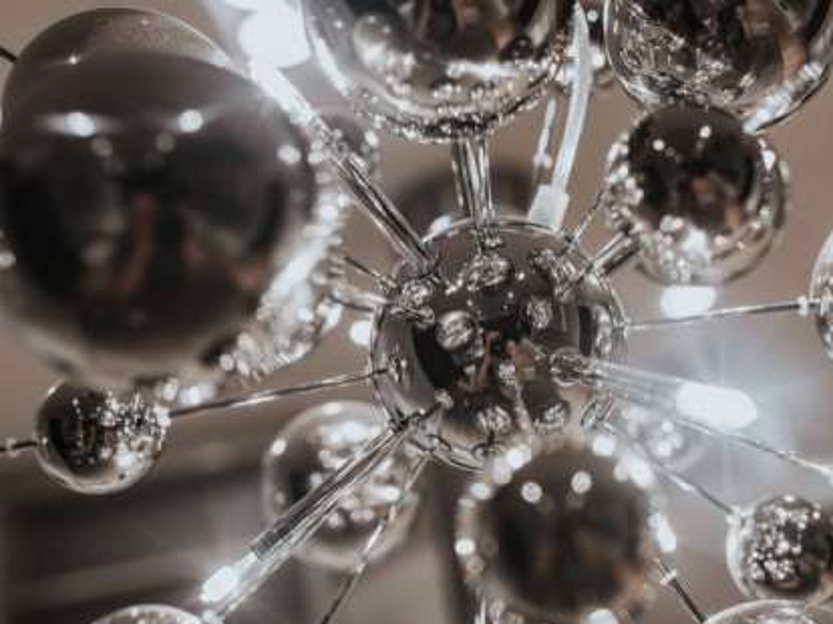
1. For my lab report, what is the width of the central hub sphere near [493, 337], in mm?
112
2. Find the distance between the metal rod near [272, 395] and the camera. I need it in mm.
868
